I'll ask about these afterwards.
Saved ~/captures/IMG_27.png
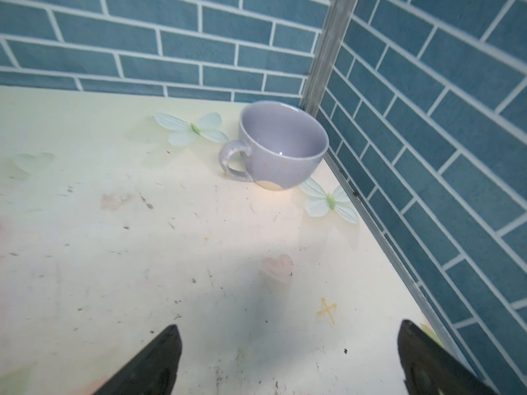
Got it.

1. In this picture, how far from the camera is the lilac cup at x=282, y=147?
361 mm
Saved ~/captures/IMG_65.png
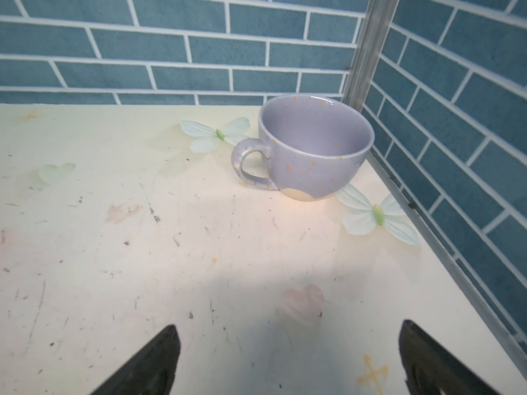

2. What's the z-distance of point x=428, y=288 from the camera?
192 mm
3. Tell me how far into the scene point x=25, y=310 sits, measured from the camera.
177 mm
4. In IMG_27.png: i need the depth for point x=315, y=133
314 mm
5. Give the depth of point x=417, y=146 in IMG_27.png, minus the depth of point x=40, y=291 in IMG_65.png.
114 mm
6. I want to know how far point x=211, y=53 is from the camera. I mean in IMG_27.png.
422 mm
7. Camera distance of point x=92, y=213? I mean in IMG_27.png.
254 mm
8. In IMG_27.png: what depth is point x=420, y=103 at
293 mm
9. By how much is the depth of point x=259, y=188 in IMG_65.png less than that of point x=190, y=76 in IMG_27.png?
169 mm
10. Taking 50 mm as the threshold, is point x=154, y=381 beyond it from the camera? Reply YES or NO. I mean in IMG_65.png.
YES
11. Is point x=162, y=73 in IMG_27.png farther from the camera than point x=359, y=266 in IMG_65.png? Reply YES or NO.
YES
